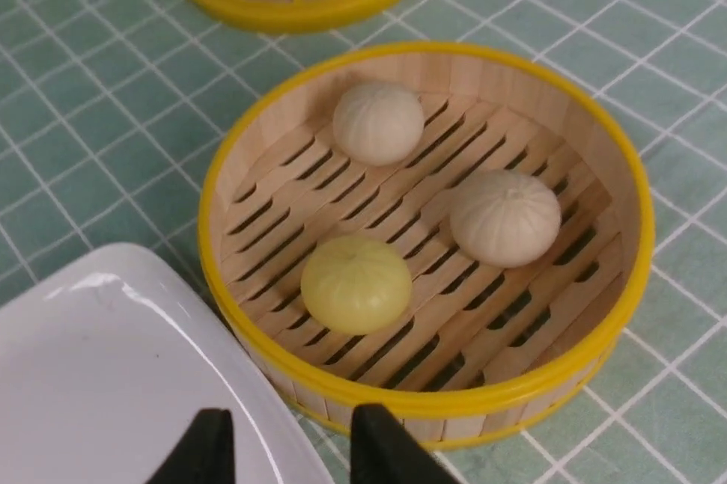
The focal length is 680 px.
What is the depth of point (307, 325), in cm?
35.8
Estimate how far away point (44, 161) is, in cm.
48.6
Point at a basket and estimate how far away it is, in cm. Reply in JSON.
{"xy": [421, 400], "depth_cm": 28.8}
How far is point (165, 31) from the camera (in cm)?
53.9
